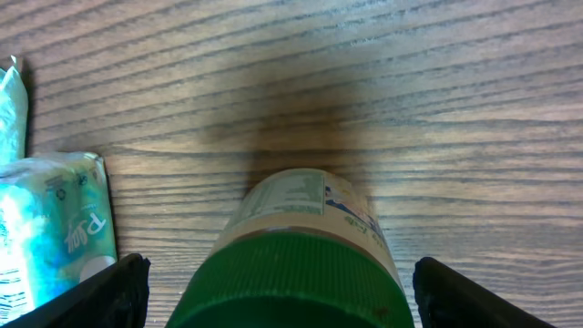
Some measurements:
Input: Suppose this picture is shown in a mirrored, selfie-style preview. Does the green ribbed lid located at (286, 279) appear on the left or right side of the teal packet located at (57, 240)?
Output: left
Input: If you rotated the image a half turn, which side of the green ribbed lid located at (286, 279) would the teal packet located at (57, 240) be on, left or right?
Output: right
